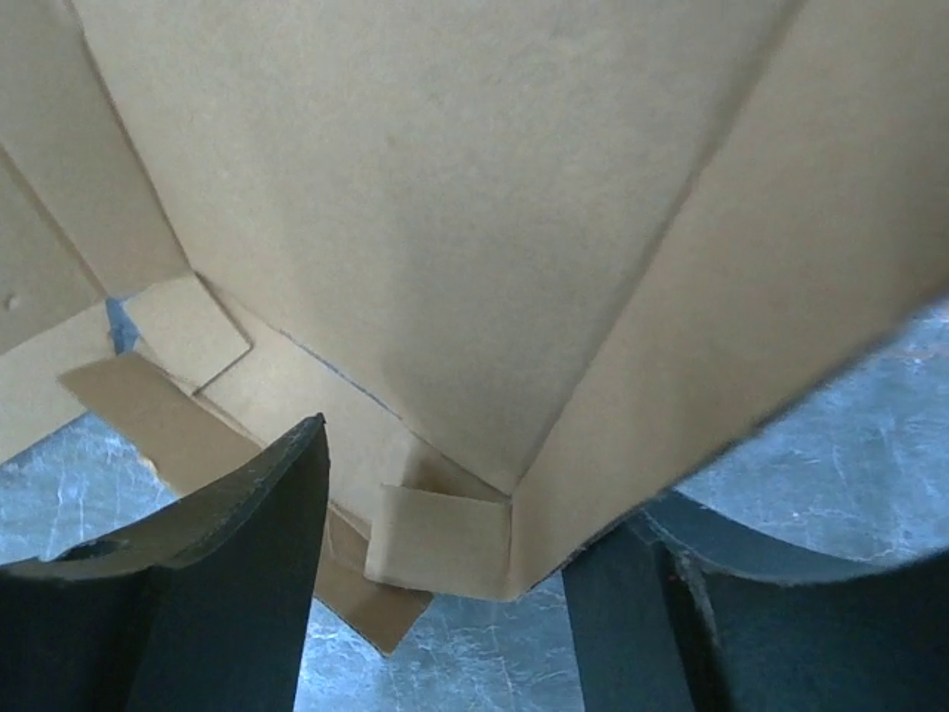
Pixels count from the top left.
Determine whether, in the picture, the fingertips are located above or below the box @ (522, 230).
Below.
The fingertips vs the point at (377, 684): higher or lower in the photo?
Higher.
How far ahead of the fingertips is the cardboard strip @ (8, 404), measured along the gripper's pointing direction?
0.035 m.
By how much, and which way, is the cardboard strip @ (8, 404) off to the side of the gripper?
0.137 m to the left.
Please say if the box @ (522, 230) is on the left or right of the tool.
Right.
